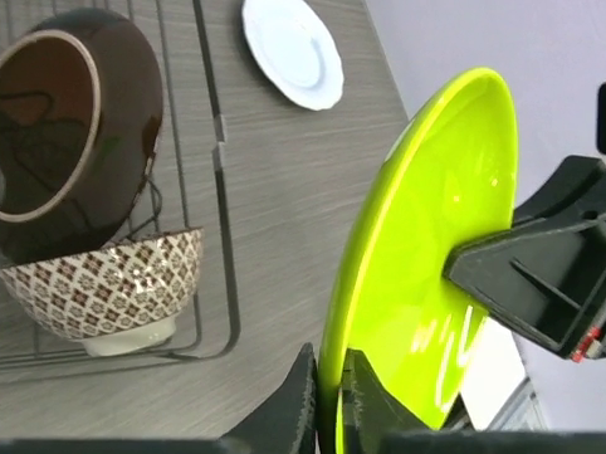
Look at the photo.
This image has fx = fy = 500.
- If the gripper is at the image centre, which way, right or left, must it move in the image to reach the plate at pixel x=445, y=184?
A) left
B) right
- B
- If the plate at pixel x=445, y=184 were dragged vertically to the bottom of the photo, would the bottom-right quarter contain it?
A) no
B) yes
- B
